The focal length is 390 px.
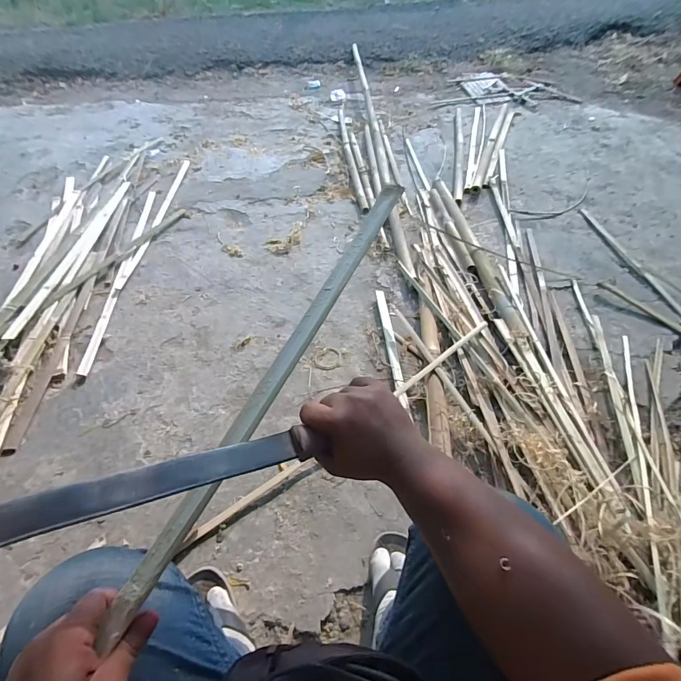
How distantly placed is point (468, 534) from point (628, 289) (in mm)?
1324

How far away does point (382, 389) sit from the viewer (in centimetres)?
41.7

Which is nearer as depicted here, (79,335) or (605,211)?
(79,335)

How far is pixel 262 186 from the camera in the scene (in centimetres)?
182.2

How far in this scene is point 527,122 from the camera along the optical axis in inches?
94.19

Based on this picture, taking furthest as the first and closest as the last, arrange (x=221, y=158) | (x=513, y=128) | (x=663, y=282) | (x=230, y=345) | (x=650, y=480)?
(x=513, y=128)
(x=221, y=158)
(x=663, y=282)
(x=230, y=345)
(x=650, y=480)

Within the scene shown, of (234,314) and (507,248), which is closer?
(234,314)

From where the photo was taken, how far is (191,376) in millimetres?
1078

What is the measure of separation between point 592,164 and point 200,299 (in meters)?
2.018

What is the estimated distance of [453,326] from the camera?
1.125 meters

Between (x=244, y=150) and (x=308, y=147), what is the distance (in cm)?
34.4

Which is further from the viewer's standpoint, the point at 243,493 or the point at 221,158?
the point at 221,158

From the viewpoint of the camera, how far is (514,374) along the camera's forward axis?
1009 millimetres

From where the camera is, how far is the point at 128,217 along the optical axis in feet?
5.335

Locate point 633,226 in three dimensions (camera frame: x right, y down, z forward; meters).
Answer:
(1.197, -0.467, 1.613)

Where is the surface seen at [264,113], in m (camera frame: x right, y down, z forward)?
(-0.497, -1.475, 2.564)

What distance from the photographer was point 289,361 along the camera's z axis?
422mm

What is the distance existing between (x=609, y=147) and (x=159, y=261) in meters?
2.380

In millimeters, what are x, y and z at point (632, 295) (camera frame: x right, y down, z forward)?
(948, -147, 1281)

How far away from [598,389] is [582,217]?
3.051ft

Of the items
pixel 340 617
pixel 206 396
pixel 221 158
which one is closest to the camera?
pixel 340 617

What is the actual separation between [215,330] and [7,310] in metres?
0.615

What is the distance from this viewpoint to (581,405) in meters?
0.987
